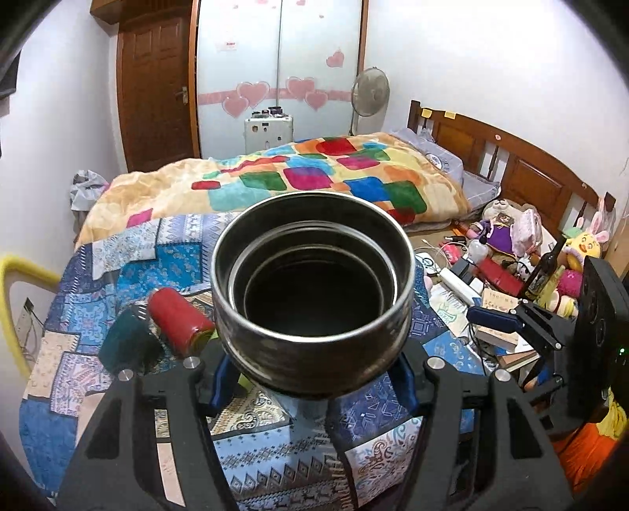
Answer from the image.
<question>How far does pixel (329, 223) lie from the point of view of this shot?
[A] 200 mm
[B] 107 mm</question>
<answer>B</answer>
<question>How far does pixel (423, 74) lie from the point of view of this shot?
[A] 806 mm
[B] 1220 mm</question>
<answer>B</answer>
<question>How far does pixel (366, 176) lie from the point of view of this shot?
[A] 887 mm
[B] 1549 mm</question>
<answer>A</answer>
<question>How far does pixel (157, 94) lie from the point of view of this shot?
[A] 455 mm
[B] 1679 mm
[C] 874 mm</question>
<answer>B</answer>
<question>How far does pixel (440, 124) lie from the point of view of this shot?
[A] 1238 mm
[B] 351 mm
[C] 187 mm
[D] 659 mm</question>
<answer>A</answer>
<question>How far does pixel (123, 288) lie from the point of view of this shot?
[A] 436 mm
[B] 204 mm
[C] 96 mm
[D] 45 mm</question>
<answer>A</answer>
